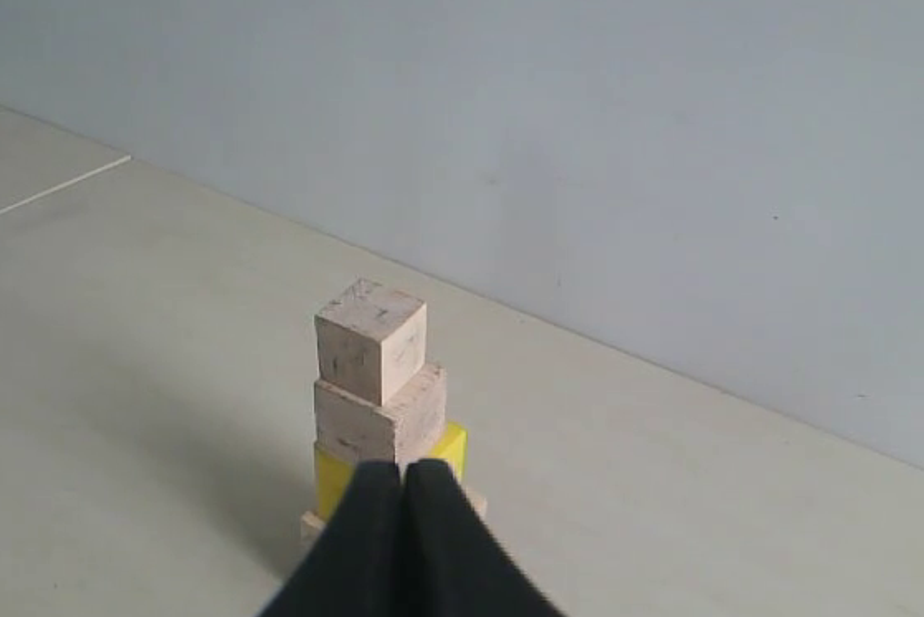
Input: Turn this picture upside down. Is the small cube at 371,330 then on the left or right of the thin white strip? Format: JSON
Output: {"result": "left"}
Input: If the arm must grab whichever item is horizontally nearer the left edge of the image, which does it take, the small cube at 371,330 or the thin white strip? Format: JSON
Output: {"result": "the thin white strip"}
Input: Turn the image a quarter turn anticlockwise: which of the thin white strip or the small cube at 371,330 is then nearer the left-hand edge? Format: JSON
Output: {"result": "the thin white strip"}
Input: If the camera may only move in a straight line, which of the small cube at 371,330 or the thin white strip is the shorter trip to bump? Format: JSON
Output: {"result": "the small cube"}
